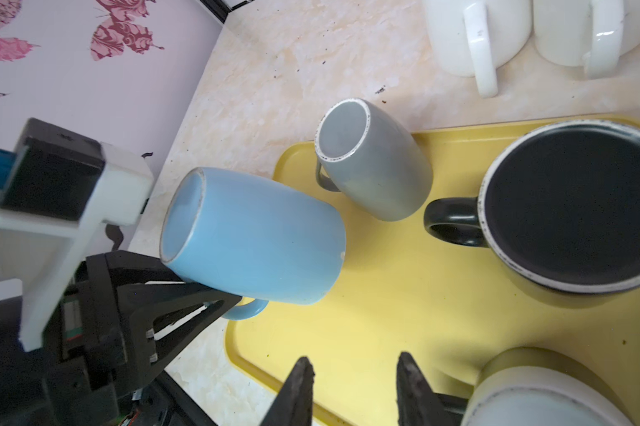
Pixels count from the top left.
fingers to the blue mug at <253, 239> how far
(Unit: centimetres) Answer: 9.7
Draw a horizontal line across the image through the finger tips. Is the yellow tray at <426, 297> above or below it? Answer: above
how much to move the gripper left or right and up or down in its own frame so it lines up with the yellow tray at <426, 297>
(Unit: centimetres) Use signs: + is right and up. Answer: [6.2, -8.5]
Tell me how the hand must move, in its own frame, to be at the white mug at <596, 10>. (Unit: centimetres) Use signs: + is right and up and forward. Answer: [15.7, 11.6, 15.8]
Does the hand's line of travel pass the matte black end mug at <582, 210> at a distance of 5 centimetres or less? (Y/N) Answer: N
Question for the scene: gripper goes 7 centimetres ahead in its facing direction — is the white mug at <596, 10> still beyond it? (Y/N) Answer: Y
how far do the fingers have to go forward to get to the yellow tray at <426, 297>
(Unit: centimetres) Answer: 12.8
